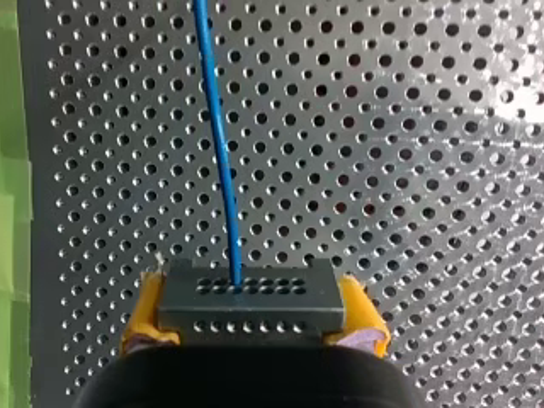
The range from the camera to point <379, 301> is 38.4 centimeters.
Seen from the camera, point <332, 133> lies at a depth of 36.3 centimeters.
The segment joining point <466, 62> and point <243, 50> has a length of 14.6 centimeters.
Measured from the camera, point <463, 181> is 36.4 centimeters away.
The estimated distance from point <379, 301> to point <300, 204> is 9.4 centimeters.
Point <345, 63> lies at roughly 34.9 centimeters from the camera.
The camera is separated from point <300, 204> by 37.2 centimeters.
